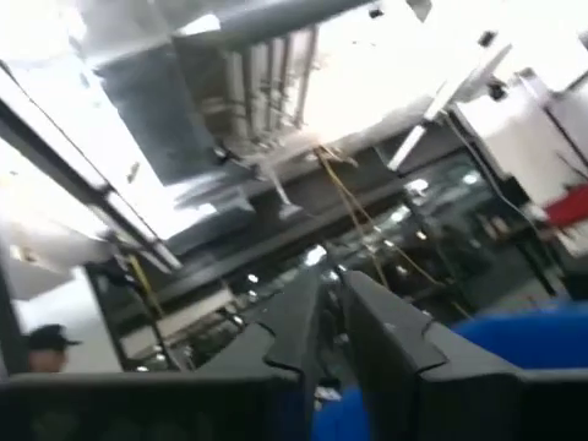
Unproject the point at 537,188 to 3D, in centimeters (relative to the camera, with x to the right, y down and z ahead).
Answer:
(277.4, -37.1, 445.1)

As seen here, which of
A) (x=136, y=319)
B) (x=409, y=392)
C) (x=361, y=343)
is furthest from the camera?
(x=136, y=319)

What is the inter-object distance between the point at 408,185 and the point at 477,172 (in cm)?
85.0

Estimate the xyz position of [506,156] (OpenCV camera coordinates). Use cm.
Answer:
(252.5, -76.4, 464.7)

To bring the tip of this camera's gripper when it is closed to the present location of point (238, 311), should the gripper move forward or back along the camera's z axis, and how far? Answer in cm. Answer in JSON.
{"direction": "forward", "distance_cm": 441.5}

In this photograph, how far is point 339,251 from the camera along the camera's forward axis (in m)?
4.844

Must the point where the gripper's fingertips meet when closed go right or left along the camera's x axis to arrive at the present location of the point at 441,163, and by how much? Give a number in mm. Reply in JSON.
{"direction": "right", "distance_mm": 1851}

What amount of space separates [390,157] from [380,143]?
0.231 m

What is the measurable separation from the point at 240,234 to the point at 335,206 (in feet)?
3.985

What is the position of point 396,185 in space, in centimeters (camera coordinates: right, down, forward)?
(129.3, -44.2, 500.4)

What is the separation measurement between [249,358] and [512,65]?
558.3 cm

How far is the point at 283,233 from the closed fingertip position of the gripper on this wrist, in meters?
4.761

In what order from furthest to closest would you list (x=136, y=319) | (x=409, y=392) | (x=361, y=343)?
(x=136, y=319) > (x=361, y=343) > (x=409, y=392)

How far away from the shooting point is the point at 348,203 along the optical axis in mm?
4985

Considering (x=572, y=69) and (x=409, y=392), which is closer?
(x=409, y=392)

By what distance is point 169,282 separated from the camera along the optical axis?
14.795 feet

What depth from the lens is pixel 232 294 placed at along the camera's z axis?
4581mm

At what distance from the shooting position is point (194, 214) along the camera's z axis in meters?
4.160

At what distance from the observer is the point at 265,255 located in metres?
4.766

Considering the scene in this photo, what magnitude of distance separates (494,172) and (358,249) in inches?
74.21

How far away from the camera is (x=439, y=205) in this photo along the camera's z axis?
4.878 metres

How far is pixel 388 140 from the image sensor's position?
5181mm

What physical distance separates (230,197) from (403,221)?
2.129 m

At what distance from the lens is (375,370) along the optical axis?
3.23 inches

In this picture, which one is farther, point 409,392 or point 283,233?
point 283,233

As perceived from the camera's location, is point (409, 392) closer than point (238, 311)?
Yes

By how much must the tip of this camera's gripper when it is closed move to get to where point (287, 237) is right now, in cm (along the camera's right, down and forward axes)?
(-9.2, 18.1, 473.9)
